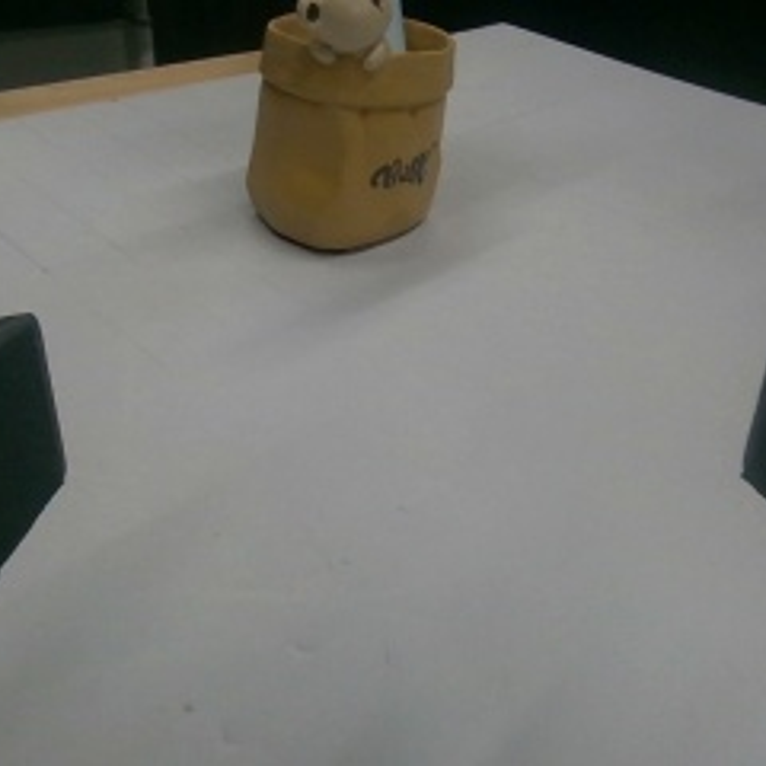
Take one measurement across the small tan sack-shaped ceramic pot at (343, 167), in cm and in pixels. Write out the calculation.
Actual size: about 7.3 cm
Edge pixels: (334, 251), (358, 57)
Size in the image = sqrt((358 - 334)^2 + (251 - 57)^2) = 195 px
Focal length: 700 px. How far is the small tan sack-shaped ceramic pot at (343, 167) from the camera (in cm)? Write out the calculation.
Distance from the camera = focal length * actual size / size in the image = 700 * 7.3 / 195 = 26.2 cm
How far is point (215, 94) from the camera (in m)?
0.430
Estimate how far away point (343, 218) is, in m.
0.276
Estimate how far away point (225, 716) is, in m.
0.141
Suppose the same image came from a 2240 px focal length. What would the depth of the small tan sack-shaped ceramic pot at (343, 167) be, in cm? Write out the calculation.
Distance from the camera = focal length * actual size / size in the image = 2240 * 7.3 / 195 = 83.9 cm
